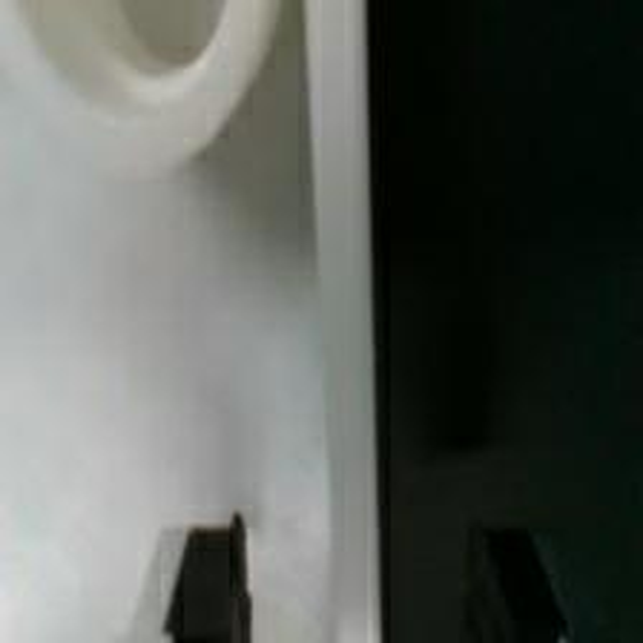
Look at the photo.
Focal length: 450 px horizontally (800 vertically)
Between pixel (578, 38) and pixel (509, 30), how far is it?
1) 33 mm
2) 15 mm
2)
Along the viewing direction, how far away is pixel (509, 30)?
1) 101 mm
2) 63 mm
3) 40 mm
1)
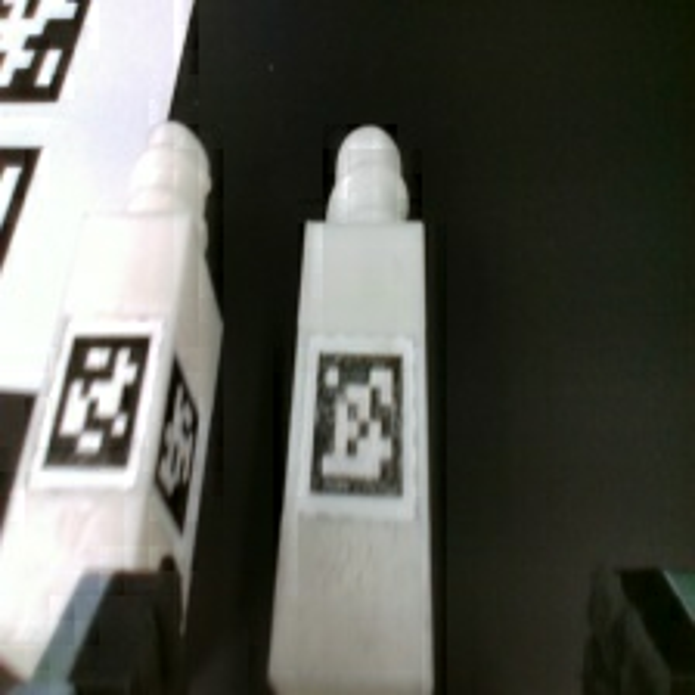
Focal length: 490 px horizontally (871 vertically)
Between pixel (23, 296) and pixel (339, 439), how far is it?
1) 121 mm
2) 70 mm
1)
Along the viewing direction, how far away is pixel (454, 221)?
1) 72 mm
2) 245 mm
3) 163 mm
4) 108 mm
3)
